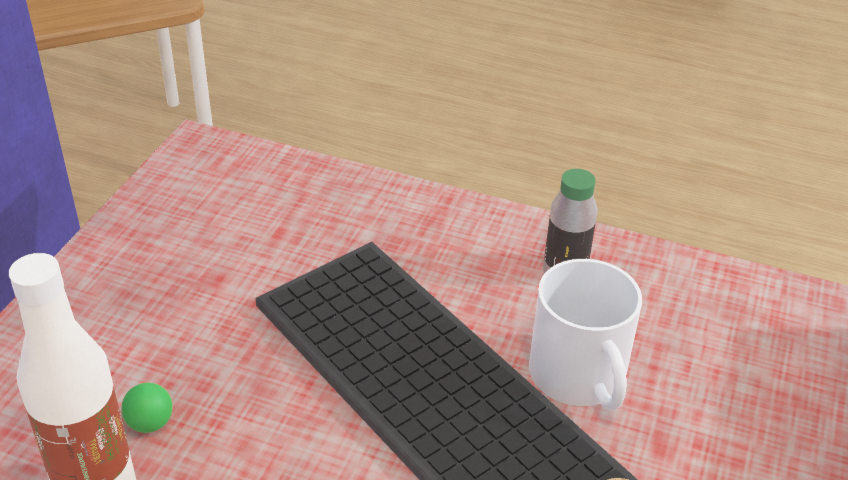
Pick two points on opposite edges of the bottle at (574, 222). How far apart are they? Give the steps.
Real span ≈ 4.1 cm
Endpoints: (549, 219), (594, 225)
Span in pixels = √((594 - 549)² + (225 - 219)²) = 45 px
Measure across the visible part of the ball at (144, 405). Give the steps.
Real span ≈ 3.8 cm
Endpoints: (129, 390), (163, 424)
Span in pixels = √((163 - 129)² + (424 - 390)²) = 48 px
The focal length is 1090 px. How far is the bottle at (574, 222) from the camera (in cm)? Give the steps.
Depth = focal length × real span / span in pixels = 1090 × 4.1 / 45 = 99.3 cm
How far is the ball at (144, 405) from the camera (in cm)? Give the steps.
Depth = focal length × real span / span in pixels = 1090 × 3.8 / 48 = 86.3 cm
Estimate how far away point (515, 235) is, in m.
1.075
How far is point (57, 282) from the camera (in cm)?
68.6
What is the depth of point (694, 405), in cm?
91.6
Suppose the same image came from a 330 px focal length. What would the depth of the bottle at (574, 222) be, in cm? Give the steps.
Depth = focal length × real span / span in pixels = 330 × 4.1 / 45 = 30.1 cm
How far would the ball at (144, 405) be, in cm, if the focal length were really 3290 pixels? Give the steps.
Depth = focal length × real span / span in pixels = 3290 × 3.8 / 48 = 260.5 cm
